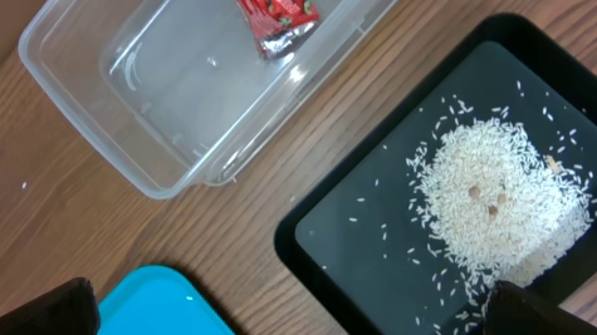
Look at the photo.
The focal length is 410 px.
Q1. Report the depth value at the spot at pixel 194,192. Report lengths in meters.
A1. 0.401 meters.

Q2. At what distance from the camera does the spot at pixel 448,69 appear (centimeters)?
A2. 35.5 centimeters.

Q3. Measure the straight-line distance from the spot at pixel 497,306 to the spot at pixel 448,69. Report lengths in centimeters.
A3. 29.9 centimeters.

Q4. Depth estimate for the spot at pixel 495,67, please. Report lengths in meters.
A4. 0.348 meters.

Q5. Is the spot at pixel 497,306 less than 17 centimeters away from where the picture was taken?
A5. Yes.

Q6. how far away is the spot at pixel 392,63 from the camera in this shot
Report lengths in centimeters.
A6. 36.6 centimeters.

